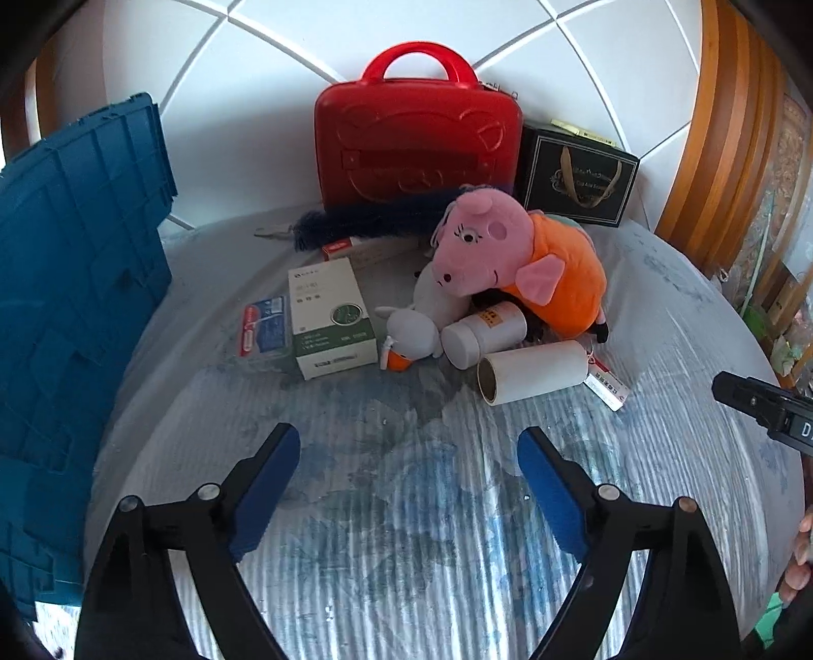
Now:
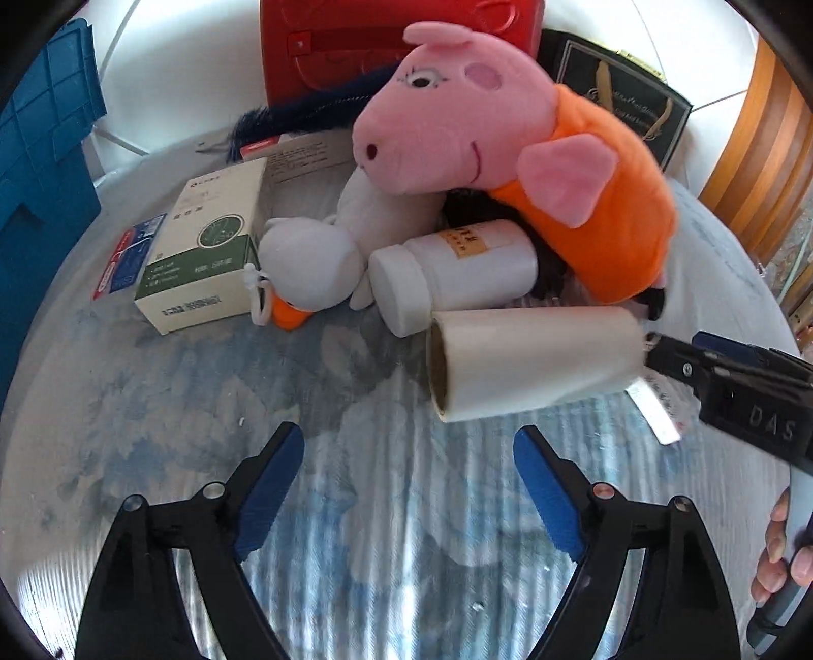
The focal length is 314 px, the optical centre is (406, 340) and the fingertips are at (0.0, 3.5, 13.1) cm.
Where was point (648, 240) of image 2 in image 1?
[586, 301]
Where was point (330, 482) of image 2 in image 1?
[443, 442]
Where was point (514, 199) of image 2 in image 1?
[513, 292]
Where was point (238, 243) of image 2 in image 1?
[365, 323]
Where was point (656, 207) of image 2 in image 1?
[590, 282]
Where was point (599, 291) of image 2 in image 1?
[563, 332]
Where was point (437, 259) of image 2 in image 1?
[480, 329]
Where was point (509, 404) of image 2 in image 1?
[522, 393]
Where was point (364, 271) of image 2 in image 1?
[439, 337]
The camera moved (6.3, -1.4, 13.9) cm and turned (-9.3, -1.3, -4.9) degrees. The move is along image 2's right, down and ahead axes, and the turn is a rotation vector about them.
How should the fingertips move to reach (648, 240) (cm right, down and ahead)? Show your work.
In image 1: (586, 301)
Lens distortion: too large to triangulate
Depth ≈ 12.4 cm
Right of the camera ≈ 12.9 cm
Down from the camera ≈ -5.4 cm
Offset = (right, down, depth) − fingertips = (12.9, -5.4, 12.4) − (0.0, 3.5, 13.1) = (12.9, -8.9, -0.7) cm
Between the fingers? no
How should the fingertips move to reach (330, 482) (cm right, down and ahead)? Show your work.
In image 1: (443, 442)
Lens distortion: too large to triangulate
Depth ≈ 12.1 cm
Right of the camera ≈ -3.2 cm
Down from the camera ≈ 6.0 cm
Offset = (right, down, depth) − fingertips = (-3.2, 6.0, 12.1) − (0.0, 3.5, 13.1) = (-3.2, 2.5, -1.0) cm
Between the fingers? no
